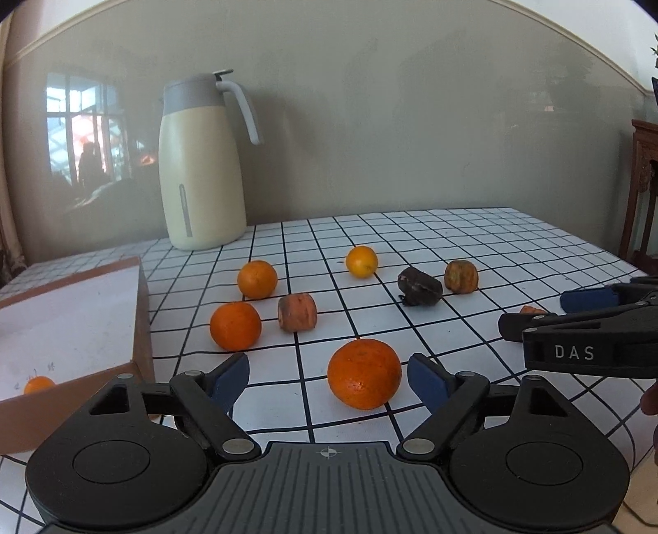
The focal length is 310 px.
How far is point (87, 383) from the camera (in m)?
0.127
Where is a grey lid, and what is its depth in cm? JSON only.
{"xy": [195, 91], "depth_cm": 34.9}
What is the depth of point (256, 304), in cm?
29.1
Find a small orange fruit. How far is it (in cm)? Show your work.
Pixel: (236, 327)
Edges: (209, 331), (261, 322)
Size in the image = √((261 − 209)² + (331 − 322)²) = 53 px
True size ≈ 4.0 cm
Depth = focal length × true size / size in the image = 310 × 4.0 / 53 = 23.4 cm
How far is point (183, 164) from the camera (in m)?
0.382
